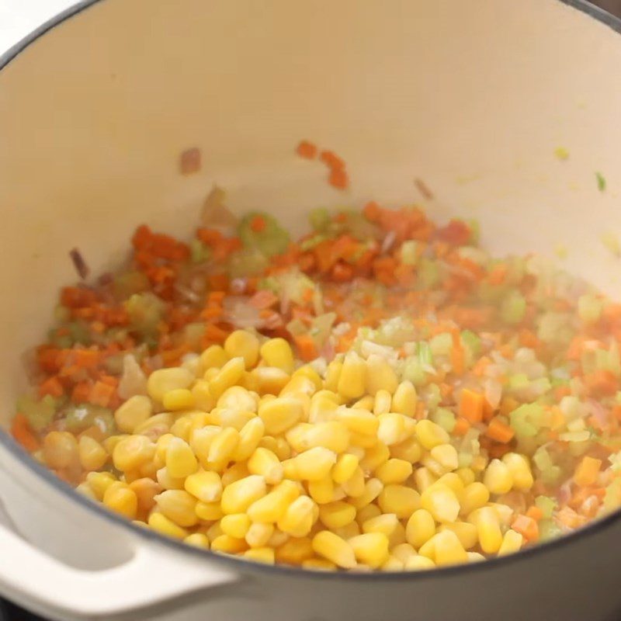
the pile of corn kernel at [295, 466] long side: 10.5 centimeters
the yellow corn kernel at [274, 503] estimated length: 1.1 centimeters
